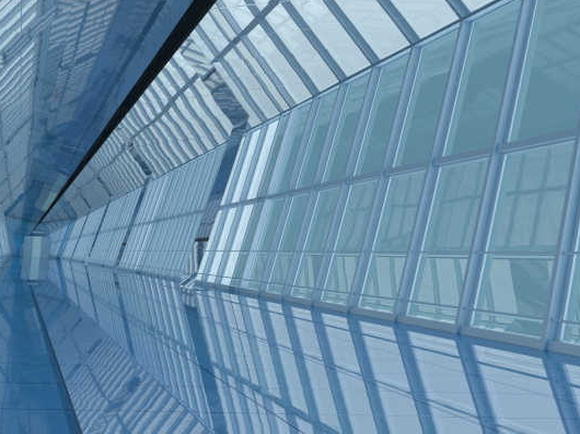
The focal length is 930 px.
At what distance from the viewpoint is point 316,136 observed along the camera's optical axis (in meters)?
39.0

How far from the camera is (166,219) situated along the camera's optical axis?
133 feet

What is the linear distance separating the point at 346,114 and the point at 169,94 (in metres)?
20.8

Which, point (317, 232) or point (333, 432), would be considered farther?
point (317, 232)

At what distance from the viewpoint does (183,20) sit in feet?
39.5

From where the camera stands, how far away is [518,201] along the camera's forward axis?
121 ft

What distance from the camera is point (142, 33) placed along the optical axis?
12.6m

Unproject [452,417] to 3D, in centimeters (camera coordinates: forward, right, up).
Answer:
(552, 83, -97)

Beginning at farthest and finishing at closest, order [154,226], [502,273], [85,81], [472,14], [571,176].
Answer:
[154,226] > [502,273] > [85,81] > [472,14] > [571,176]

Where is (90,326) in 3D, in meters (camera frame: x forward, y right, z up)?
(10.50, -2.12, -1.11)

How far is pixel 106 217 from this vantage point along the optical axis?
6131 centimetres

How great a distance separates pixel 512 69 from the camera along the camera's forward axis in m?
12.8

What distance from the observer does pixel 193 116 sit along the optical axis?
888 inches

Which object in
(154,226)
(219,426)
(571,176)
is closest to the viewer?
(219,426)

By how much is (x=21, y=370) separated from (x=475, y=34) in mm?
35352

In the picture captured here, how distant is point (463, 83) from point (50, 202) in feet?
101

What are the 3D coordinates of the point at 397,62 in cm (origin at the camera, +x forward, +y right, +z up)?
(3847, 447, 615)

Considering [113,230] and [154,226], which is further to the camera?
[113,230]

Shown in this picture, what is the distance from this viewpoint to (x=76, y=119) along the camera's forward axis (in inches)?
870

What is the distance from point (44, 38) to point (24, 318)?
4.98m

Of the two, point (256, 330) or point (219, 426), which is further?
point (256, 330)

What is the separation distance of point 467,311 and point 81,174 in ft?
86.5

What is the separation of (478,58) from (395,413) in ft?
114
